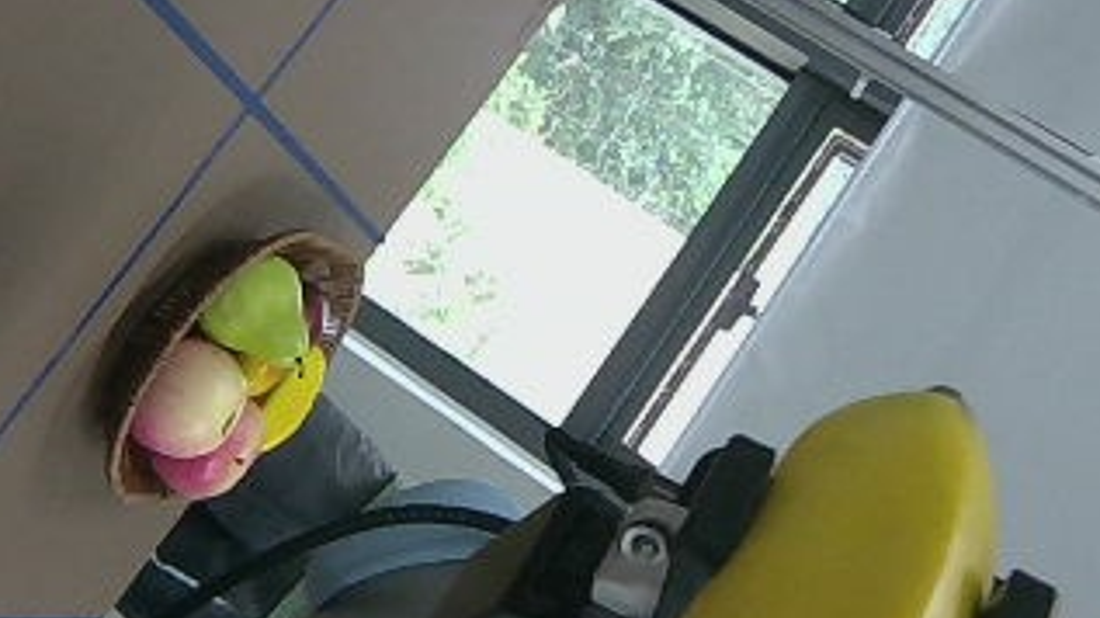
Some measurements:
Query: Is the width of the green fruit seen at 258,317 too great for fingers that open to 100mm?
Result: no
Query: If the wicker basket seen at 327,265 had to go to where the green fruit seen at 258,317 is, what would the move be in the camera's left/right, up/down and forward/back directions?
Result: left 20mm, down 22mm, back 164mm
